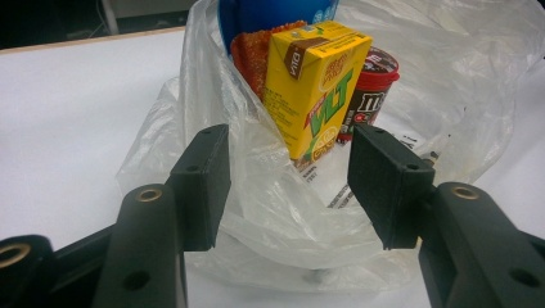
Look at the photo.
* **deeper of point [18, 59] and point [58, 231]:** Point [18, 59].
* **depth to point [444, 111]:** 30.2 cm.
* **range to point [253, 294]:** 16.2 cm.
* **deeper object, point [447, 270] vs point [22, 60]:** Point [22, 60].
